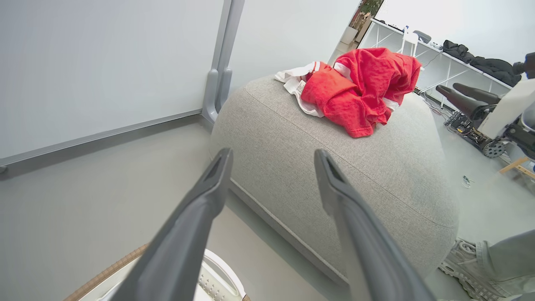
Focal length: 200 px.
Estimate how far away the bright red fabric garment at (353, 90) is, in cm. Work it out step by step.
Real size ≈ 18.1 cm
Endpoints: (332, 120), (386, 48)
Apparent size = √((386 - 332)² + (120 - 48)²) = 90 px
Distance = focal length · real size / apparent size = 200 · 18.1 / 90 = 40.2 cm
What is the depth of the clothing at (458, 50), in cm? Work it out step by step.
Real size ≈ 47.9 cm
Endpoints: (443, 43), (473, 58)
Apparent size = √((473 - 443)² + (58 - 43)²) = 34 px
Distance = focal length · real size / apparent size = 200 · 47.9 / 34 = 281.8 cm
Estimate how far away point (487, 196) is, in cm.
139.2
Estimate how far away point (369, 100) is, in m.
0.394
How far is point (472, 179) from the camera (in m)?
1.530
